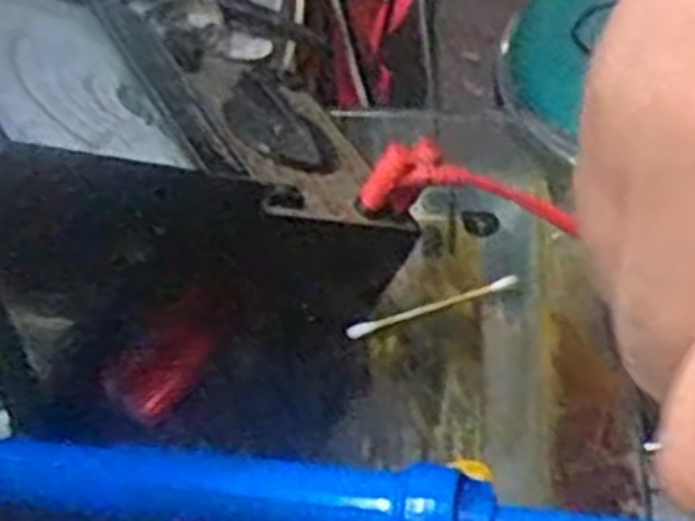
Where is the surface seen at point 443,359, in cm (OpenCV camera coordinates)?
(3.7, 3.8, 43.1)

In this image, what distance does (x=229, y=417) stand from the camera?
413 mm

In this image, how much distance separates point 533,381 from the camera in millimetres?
422

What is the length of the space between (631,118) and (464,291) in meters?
0.273

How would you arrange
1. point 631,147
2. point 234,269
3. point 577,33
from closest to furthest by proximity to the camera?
point 631,147, point 234,269, point 577,33

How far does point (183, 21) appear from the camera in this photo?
64.2cm

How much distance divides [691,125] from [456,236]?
0.314 m

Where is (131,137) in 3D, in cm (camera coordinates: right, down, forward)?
(-6.8, -3.9, 37.4)

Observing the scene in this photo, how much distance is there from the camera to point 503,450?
401 millimetres

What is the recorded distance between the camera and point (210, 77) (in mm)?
447

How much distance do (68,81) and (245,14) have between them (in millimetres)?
287

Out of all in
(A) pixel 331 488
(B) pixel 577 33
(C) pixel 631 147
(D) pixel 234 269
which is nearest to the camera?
(C) pixel 631 147

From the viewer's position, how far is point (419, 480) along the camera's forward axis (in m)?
0.355

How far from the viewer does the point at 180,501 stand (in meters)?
0.362

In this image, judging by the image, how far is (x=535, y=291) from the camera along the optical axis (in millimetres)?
446

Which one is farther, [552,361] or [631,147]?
[552,361]

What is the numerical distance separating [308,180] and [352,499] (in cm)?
12.2

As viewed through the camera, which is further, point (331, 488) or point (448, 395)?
point (448, 395)

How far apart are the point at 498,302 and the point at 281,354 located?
88mm

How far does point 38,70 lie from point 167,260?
0.073 m

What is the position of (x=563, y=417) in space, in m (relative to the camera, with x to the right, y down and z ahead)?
(0.078, 0.057, 0.407)

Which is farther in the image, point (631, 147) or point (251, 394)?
point (251, 394)

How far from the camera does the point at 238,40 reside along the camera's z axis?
646 millimetres
